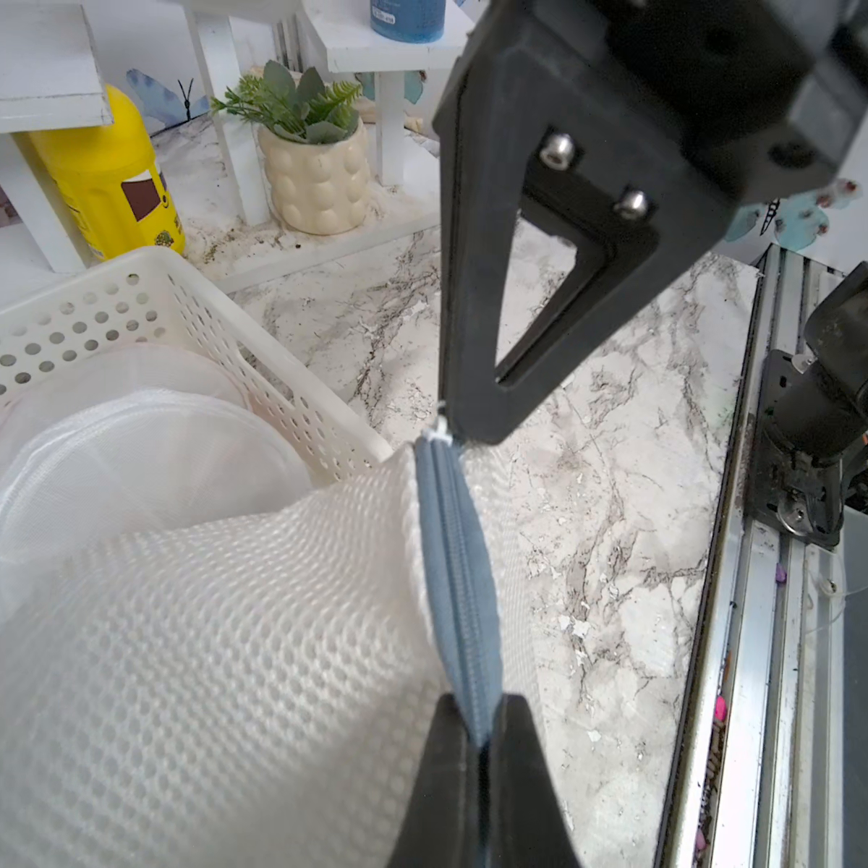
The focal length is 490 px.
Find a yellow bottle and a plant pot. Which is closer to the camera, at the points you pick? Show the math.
Yellow bottle: pixel (100, 160), depth ≈ 34.7 cm
Plant pot: pixel (317, 176), depth ≈ 44.4 cm
Depths: 34.7 < 44.4
Answer: yellow bottle
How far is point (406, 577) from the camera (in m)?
0.099
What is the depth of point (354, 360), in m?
0.425
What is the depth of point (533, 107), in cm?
8.5
